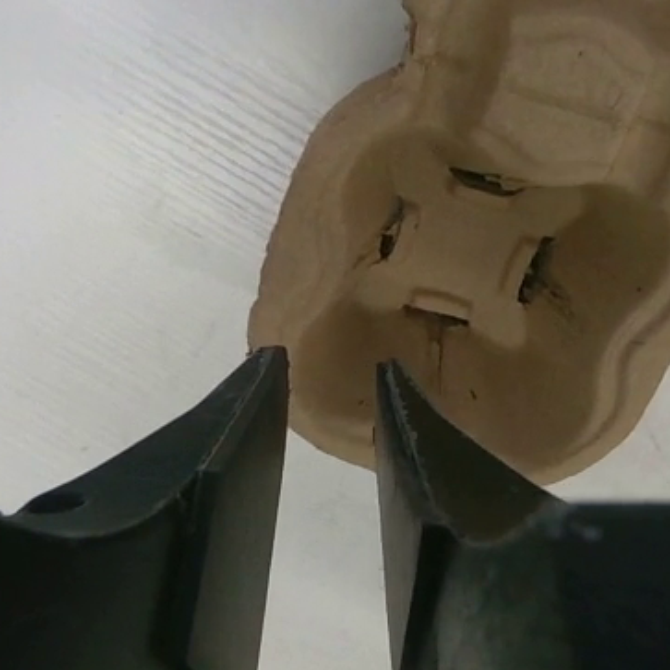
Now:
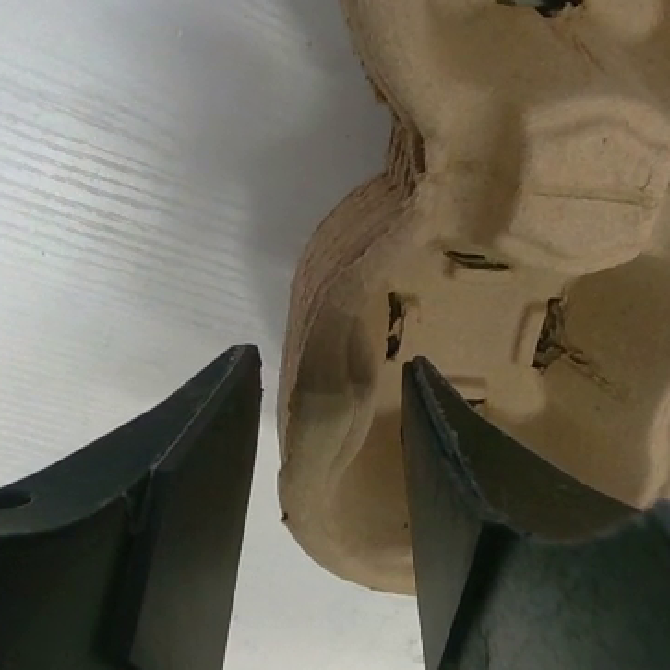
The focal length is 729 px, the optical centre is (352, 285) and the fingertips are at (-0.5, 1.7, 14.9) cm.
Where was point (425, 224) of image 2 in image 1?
[409, 102]
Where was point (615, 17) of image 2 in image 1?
out of view
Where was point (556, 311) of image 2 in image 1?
[547, 249]
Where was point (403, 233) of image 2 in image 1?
[387, 105]
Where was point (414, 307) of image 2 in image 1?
[414, 213]
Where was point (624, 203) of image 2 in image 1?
[593, 119]
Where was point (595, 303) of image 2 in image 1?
[579, 241]
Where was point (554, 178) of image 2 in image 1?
[529, 80]
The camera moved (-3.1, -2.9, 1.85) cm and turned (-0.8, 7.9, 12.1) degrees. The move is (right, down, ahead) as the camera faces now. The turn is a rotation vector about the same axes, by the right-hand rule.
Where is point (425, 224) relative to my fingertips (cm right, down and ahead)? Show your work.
In image 1: (409, 102)
Lens distortion: small
With the camera's turn undone = (409, 102) rotated by (0.8, -7.9, -12.1) degrees = (268, 93)
Disparity in x = 268 - 425 = -157 px
Pixels from centre = 268 - 352 = -84 px
Depth = (focal length * move right - pixels from centre * move ahead) / disparity = (729 * (-3.1) - (-84) * 1.85) / (-157) = (-2259.9 - (-155.4)) / (-157) = -2104.5 / (-157) = 13.4 cm
Right of the camera = (x - centre x) * depth / focal length = (425 - 352) * 13.4 / 729 = 1.3 cm
Down from the camera = (y - centre y) * depth / focal length = (224 - 285) * 13.4 / 729 = -1.1 cm
Offset = (right, down, depth) - fingertips = (1.3, -1.1, 13.4) - (-0.5, 1.7, 14.9) = (1.8, -2.8, -1.5) cm
Between the fingers? no
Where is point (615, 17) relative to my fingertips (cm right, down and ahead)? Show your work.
In image 1: out of view, so can't triangulate
Depth by eye ~ 16.0 cm
Right of the camera = (x - centre x) * depth / focal length = (615 - 352) * 16.0 / 729 = 5.8 cm
Down from the camera = (y - centre y) * depth / focal length = (17 - 285) * 16.0 / 729 = -5.9 cm
Offset = (right, down, depth) - fingertips = (5.8, -5.9, 16.0) - (-0.5, 1.7, 14.9) = (6.3, -7.6, 1.1) cm
Between the fingers? no
